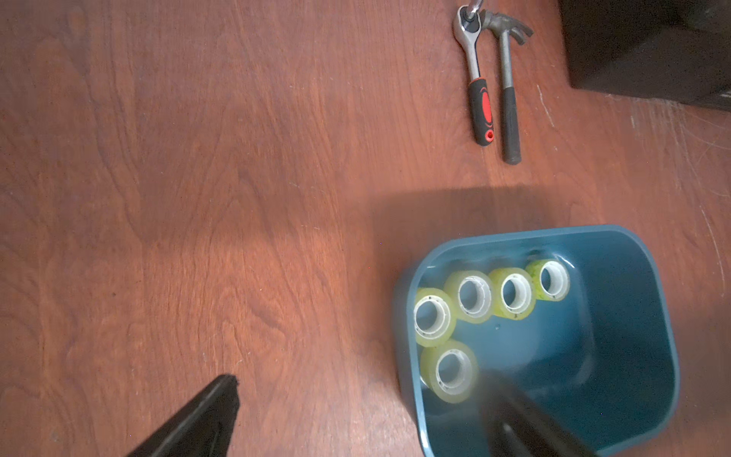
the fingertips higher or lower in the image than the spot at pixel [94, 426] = higher
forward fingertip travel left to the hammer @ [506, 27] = 30 cm
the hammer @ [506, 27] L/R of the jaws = right
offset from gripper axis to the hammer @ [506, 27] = right by 17 cm / up by 15 cm
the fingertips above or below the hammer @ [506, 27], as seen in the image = below
